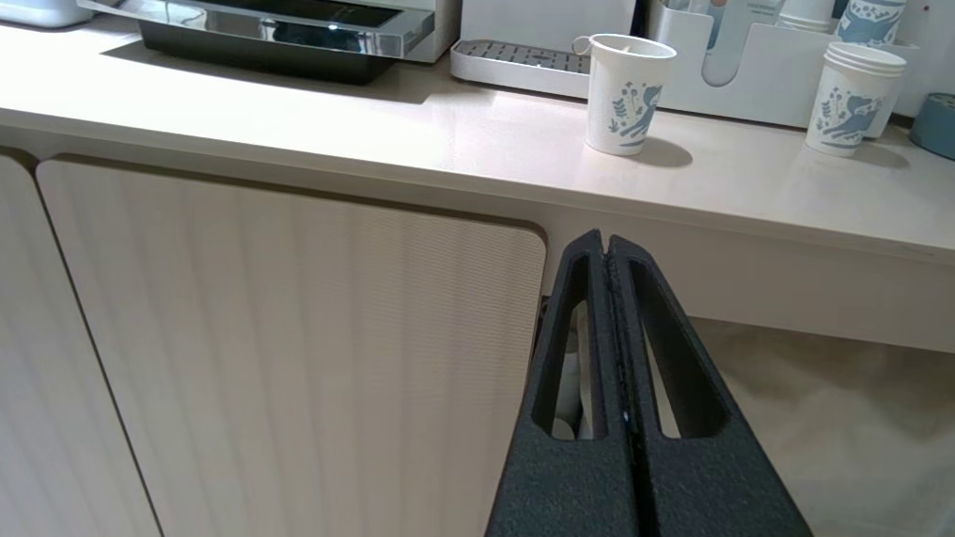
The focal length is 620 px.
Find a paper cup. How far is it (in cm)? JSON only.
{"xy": [875, 7], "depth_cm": 64.9}
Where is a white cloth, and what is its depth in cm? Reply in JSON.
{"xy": [933, 450], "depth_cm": 76.3}
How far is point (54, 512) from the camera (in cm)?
73.1
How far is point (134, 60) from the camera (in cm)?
58.1
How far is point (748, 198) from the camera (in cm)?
51.2
